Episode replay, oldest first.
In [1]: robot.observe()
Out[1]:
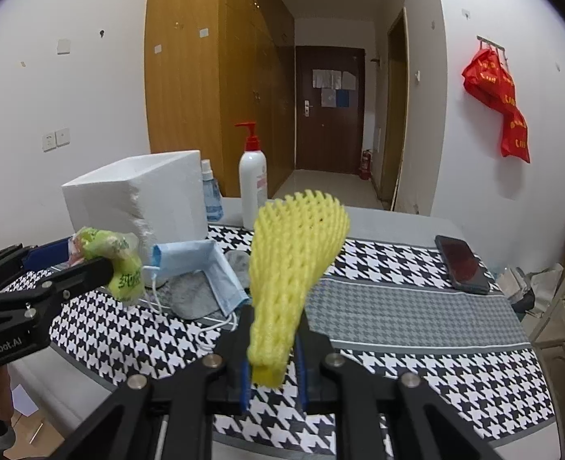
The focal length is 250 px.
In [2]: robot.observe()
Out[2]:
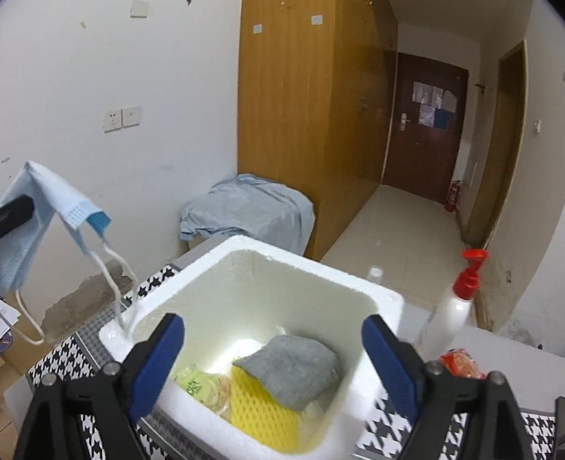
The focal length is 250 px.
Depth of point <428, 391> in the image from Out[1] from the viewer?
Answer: 0.053 metres
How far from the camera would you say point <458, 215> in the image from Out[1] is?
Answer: 1.185 metres
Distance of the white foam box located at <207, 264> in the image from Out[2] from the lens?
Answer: 0.216 metres
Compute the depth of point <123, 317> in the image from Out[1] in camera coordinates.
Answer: 0.261 metres
